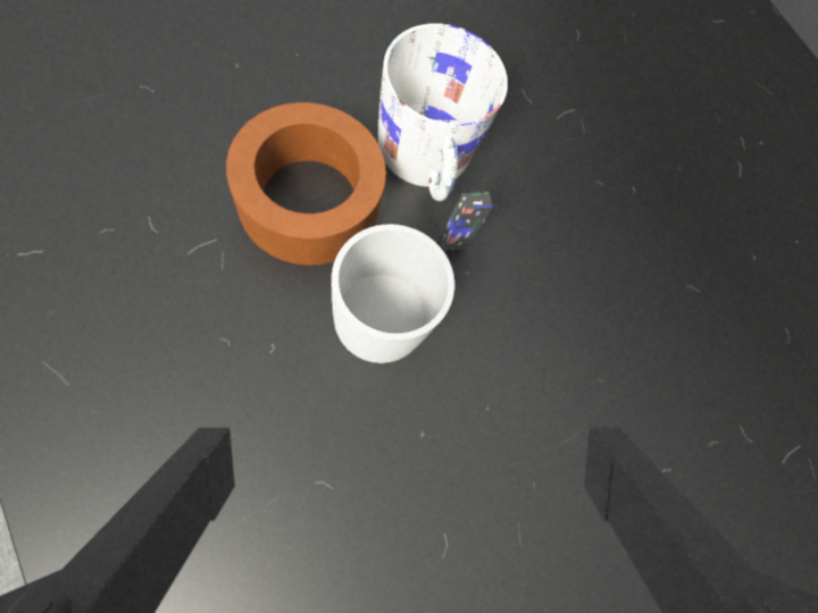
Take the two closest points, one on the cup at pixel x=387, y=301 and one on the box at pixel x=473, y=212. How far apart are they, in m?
0.040 meters.

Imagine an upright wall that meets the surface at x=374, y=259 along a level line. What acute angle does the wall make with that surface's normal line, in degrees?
88 deg.

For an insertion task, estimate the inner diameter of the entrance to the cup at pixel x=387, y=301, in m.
0.070 meters.

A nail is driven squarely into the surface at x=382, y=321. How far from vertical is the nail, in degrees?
0 deg.

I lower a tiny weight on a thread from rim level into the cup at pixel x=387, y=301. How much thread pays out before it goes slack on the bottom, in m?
0.073 meters.

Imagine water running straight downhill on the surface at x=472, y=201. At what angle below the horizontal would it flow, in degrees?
2 deg.

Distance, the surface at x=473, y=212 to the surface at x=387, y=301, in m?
0.093 meters.

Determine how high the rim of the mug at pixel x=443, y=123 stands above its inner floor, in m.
0.082 meters.

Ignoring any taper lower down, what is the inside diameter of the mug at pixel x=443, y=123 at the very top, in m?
0.088 meters.

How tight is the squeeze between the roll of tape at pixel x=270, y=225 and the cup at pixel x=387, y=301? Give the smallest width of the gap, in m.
0.019 meters.

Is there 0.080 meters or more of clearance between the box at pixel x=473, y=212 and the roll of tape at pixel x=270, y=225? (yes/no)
No.

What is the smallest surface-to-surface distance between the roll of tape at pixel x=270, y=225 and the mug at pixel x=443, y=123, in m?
0.015 meters.

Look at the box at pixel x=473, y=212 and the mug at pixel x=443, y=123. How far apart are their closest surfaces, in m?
0.014 meters.

